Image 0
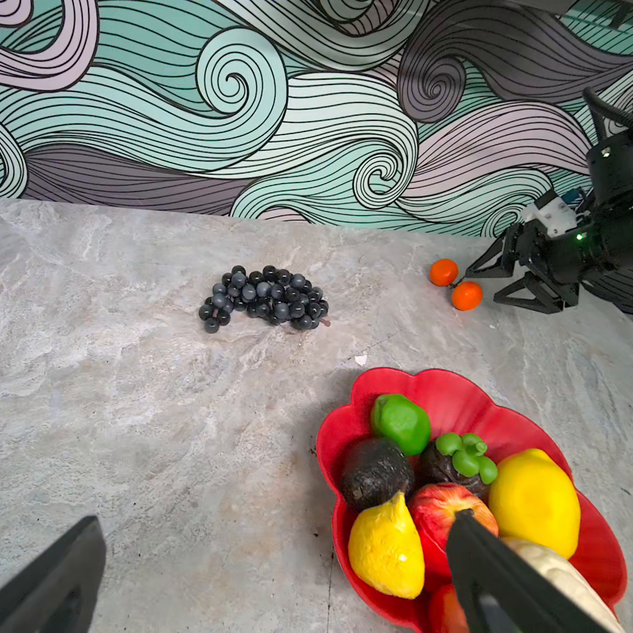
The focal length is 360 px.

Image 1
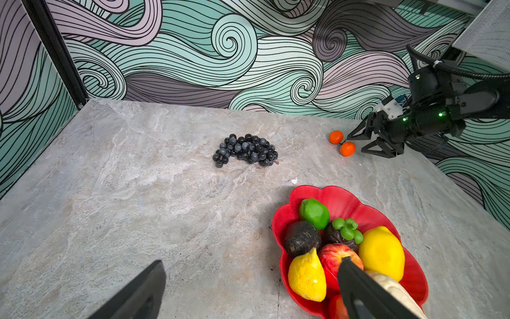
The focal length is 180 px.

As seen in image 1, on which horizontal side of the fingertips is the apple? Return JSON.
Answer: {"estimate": "right"}
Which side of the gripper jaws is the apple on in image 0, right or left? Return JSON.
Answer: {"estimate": "right"}
